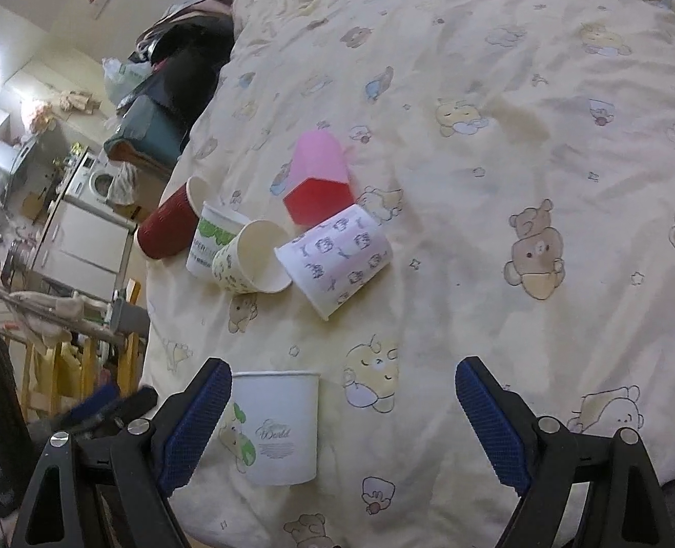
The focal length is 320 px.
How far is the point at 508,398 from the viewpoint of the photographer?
3.10 inches

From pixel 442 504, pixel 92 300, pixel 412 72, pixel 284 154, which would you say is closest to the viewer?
pixel 442 504

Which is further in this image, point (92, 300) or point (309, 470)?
point (92, 300)

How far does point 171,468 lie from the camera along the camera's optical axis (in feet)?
0.200

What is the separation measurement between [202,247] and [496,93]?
352 mm

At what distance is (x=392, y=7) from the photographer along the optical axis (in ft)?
1.306

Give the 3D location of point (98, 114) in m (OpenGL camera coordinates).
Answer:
(-2.383, 1.589, -2.163)

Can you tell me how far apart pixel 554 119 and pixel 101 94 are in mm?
3666

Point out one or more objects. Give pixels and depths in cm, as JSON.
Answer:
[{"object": "green logo", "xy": [276, 429], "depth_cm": 18.8}, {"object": "pink box-shaped cup", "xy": [319, 178], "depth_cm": 26.1}]

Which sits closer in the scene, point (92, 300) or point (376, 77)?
point (376, 77)

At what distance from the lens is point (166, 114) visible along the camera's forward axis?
0.616 meters

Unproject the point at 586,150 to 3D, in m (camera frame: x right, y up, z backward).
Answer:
(0.191, 0.096, -0.173)

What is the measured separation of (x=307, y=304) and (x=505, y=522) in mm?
236

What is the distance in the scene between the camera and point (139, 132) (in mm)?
543

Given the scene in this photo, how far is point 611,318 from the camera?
132 millimetres

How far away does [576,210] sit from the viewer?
170 millimetres

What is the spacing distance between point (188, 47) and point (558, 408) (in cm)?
126.3

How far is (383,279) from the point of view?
0.252 meters
